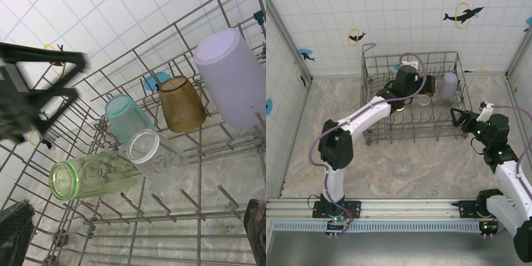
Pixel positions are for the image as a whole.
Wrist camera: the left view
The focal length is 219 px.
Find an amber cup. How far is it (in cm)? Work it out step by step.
Pixel: (182, 103)
Edge pixels: (169, 79), (192, 131)
Size in the image = sqrt((192 - 169)^2 + (131 - 79)^2) = 57 px
Actual size: about 9.8 cm
Distance from the camera = focal length * actual size / size in the image = 219 * 9.8 / 57 = 37.7 cm
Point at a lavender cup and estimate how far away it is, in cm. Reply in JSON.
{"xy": [237, 76], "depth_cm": 26.7}
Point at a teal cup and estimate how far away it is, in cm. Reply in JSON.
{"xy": [129, 118], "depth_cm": 39.9}
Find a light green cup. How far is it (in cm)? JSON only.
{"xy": [93, 175], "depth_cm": 35.7}
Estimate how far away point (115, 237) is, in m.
0.40
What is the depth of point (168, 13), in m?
0.47
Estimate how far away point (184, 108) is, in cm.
35.7
